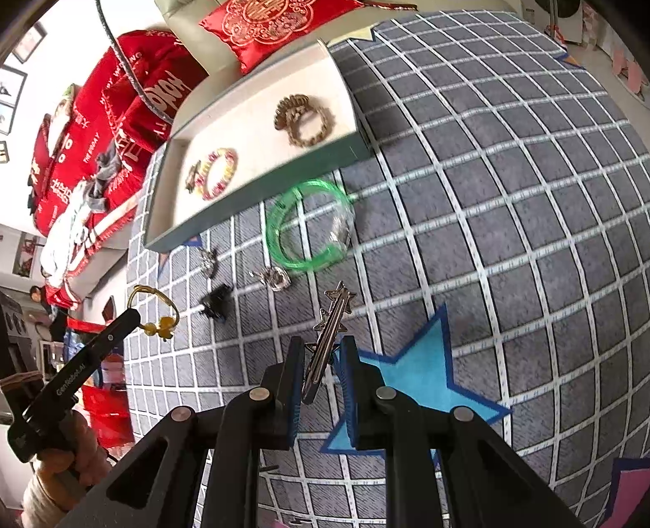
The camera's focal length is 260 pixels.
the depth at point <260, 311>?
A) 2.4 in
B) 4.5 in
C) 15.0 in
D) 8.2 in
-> D
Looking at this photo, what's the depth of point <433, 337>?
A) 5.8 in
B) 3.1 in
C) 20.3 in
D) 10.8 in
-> A
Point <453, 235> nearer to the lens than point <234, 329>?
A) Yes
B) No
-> A
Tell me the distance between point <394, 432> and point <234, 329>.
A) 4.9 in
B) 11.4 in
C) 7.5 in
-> C
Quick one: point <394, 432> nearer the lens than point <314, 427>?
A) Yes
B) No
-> A
